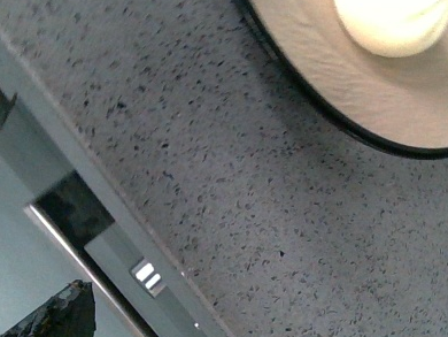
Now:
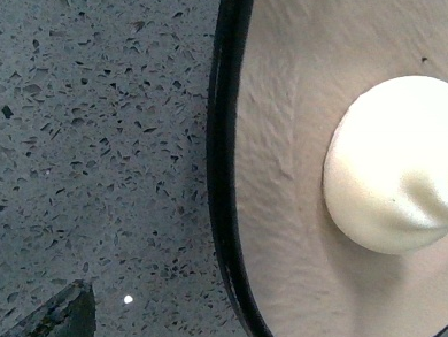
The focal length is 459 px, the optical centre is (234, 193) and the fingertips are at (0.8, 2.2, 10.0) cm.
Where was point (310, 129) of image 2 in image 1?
[312, 0]
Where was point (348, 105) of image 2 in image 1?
out of view
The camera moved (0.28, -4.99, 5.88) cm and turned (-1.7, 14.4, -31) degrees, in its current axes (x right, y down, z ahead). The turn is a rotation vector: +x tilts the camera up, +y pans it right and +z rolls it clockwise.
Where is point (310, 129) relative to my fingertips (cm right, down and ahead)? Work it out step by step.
Match in image 1: (312, 0)
Lens distortion: small
Without the rotation = (312, 0) rotated by (1.7, -14.4, 31) degrees = (291, 28)
Disparity in y = 28 - 129 = -101 px
Pixels from centre = 28 - 193 = -165 px
Depth = (focal length * move down - pixels from centre * move ahead) / disparity = (459 * (-4.99) - (-165) * 5.88) / (-101) = (-2290.41 - (-970.2)) / (-101) = -1320.21 / (-101) = 13.1 cm
Right of the camera = (x - centre x) * depth / focal length = (310 - 234) * 13.1 / 459 = 2.2 cm
Down from the camera = (y - centre y) * depth / focal length = (129 - 193) * 13.1 / 459 = -1.8 cm
From the fingertips = (right, down, depth) - fingertips = (2.2, -1.8, 13.1) - (0.8, 2.2, 10.0) = (1.4, -4.0, 3.1) cm
Between the fingers? no
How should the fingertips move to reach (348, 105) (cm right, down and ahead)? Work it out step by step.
Match in image 1: out of view, so can't triangulate
Depth by eye: about 14.1 cm
Right of the camera = (x - centre x) * depth / focal length = (348 - 234) * 14.1 / 459 = 3.5 cm
Down from the camera = (y - centre y) * depth / focal length = (105 - 193) * 14.1 / 459 = -2.7 cm
From the fingertips = (right, down, depth) - fingertips = (3.5, -2.7, 14.1) - (0.8, 2.2, 10.0) = (2.7, -4.9, 4.1) cm
Between the fingers? no
